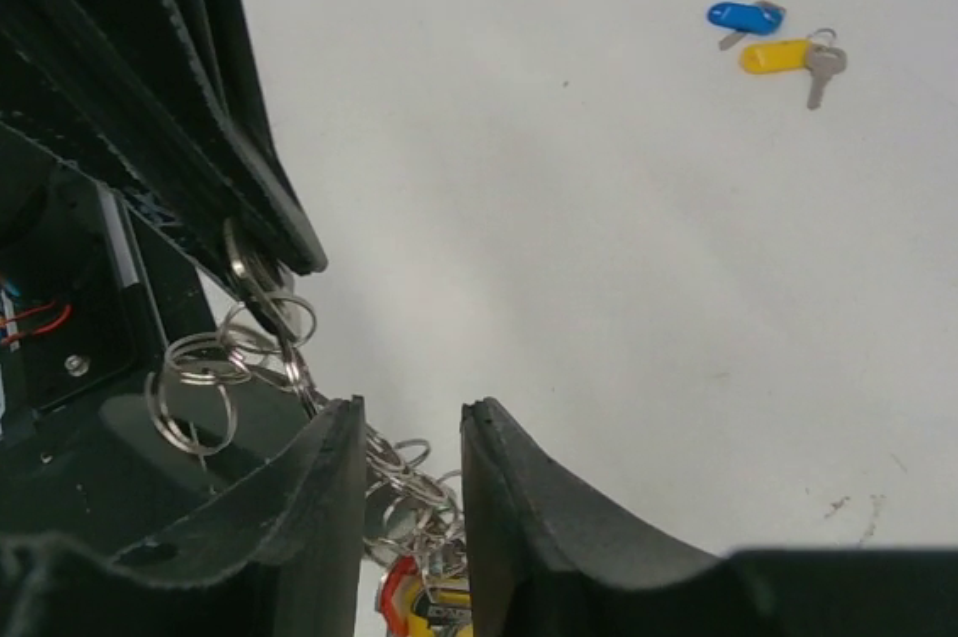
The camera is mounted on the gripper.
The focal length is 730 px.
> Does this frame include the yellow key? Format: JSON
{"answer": true}
